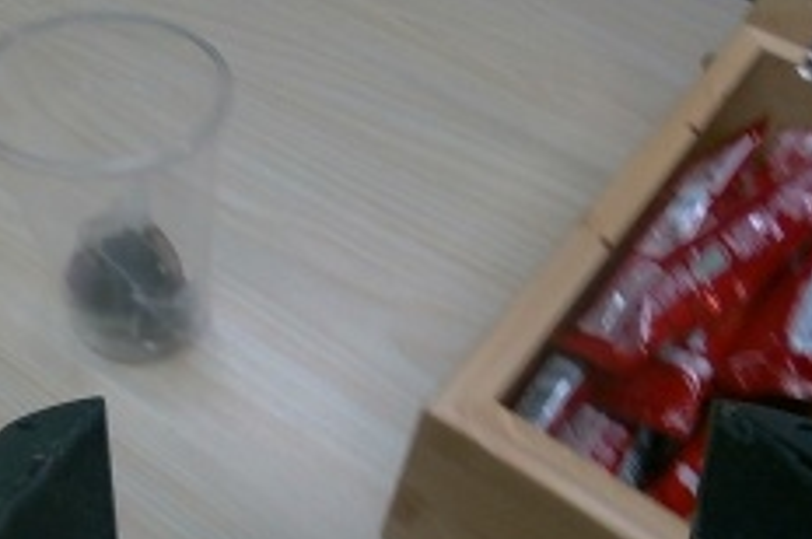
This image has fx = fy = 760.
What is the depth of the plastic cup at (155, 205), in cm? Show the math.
Real size: about 9.6 cm
Opposite edges: (57, 18), (208, 306)
Size in the image = sqrt((208 - 57)^2 + (306 - 18)^2) = 325 px
Depth = focal length * real size / size in the image = 760 * 9.6 / 325 = 22.4 cm
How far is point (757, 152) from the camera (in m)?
0.235
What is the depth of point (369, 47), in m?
0.388
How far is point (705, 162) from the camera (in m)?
0.240
